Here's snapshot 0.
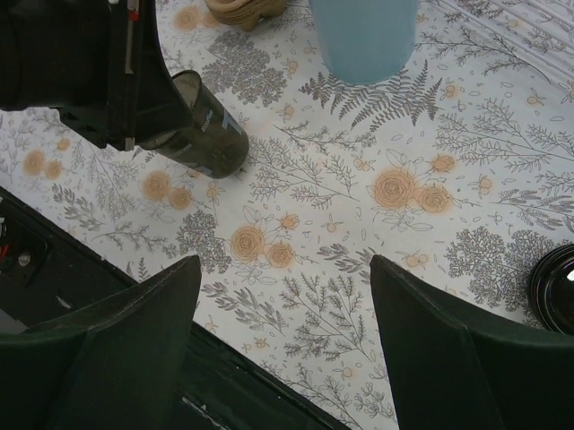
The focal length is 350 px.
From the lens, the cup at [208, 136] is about 0.330 m away.
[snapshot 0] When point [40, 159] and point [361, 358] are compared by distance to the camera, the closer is point [361, 358].
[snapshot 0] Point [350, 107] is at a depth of 0.399 m.
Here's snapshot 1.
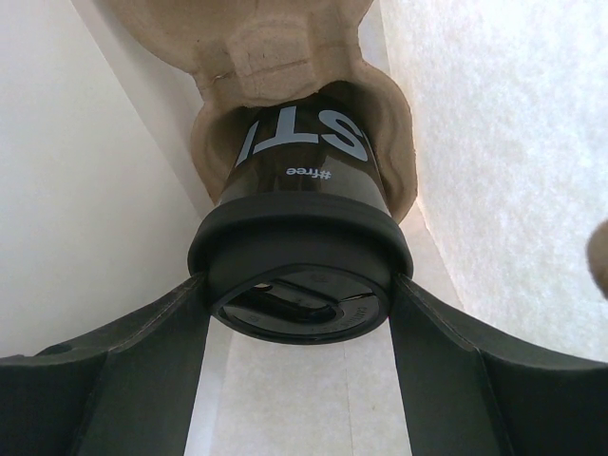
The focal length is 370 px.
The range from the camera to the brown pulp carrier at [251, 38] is 0.161 m.
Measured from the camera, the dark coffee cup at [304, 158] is 0.152 m away.
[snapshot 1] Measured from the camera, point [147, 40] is 0.173 m away.
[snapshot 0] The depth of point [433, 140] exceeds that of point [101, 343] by 0.298 m.
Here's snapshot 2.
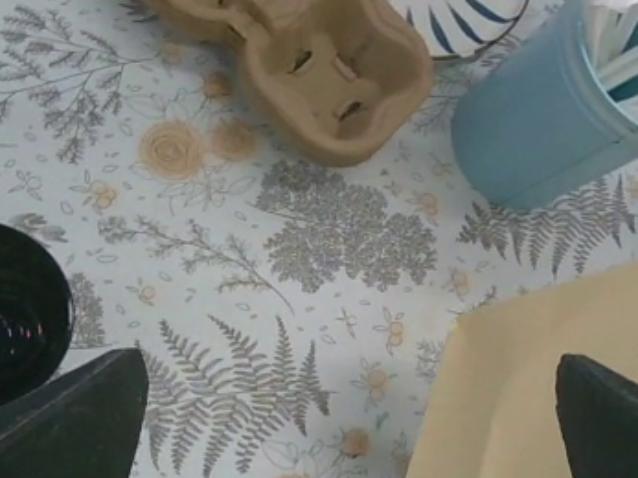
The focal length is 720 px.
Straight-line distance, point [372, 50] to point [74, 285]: 0.237 m.
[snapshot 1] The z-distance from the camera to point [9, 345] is 0.164 m.
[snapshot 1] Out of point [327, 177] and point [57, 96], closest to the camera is point [327, 177].
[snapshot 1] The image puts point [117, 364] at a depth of 0.073 m.
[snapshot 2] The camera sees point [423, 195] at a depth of 0.513 m.
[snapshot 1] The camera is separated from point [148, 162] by 0.198 m.
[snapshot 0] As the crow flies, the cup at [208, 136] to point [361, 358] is 0.264 m.
